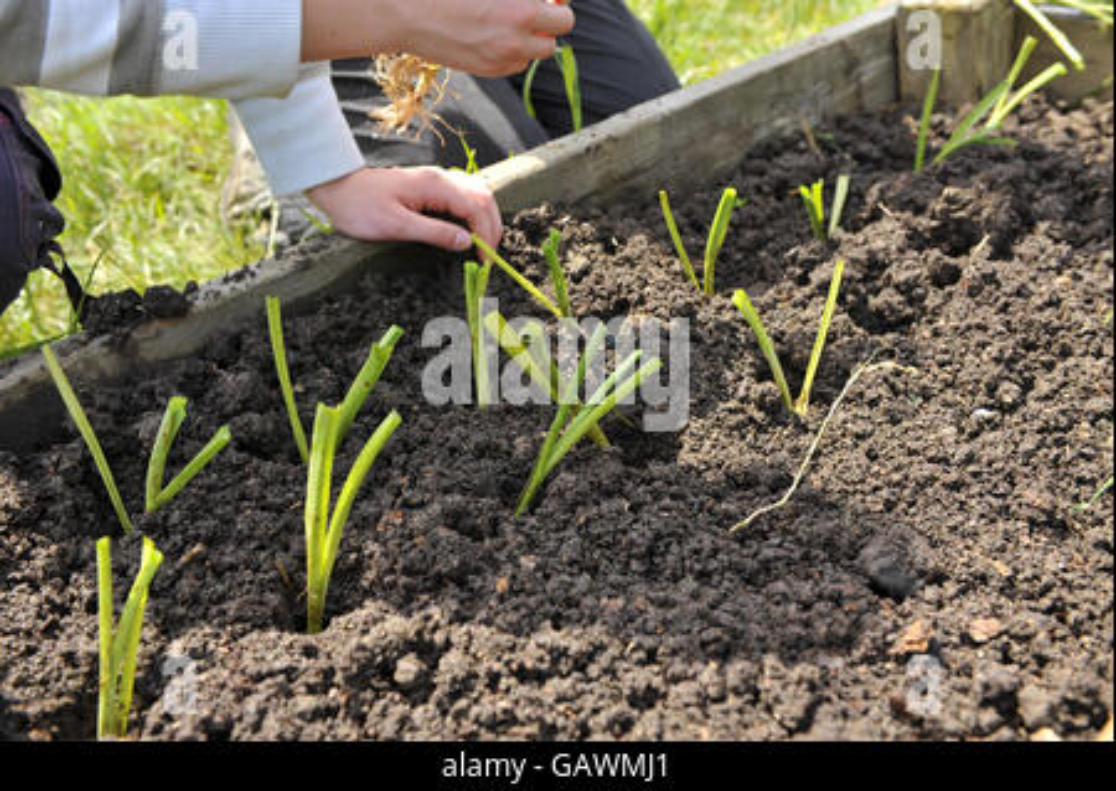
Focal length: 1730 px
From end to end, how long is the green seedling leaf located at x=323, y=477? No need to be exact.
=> about 16 cm
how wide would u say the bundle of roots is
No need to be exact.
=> about 5 cm
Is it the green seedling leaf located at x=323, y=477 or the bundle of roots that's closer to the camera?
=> the green seedling leaf
